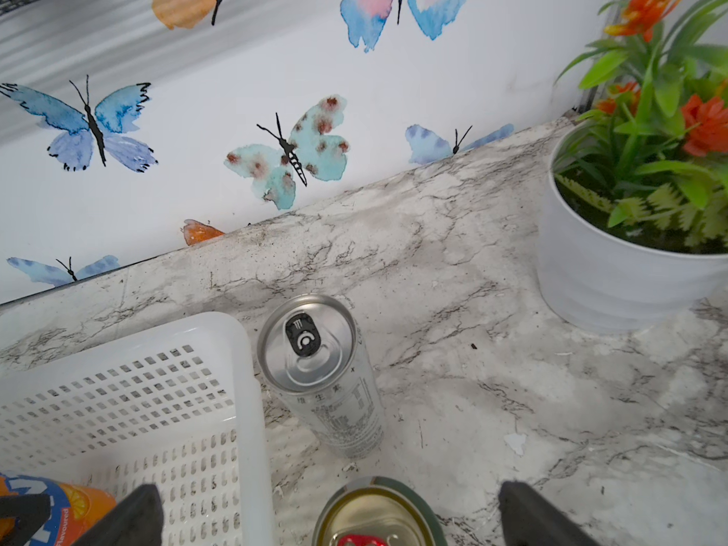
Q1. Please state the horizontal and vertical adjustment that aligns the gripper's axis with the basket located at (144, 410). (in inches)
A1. 6.1 in left and 4.7 in down

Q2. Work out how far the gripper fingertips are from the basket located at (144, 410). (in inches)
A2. 10.2 in

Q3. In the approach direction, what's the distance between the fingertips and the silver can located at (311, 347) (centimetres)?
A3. 8.8 cm

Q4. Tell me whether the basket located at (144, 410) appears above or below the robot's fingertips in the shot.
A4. above

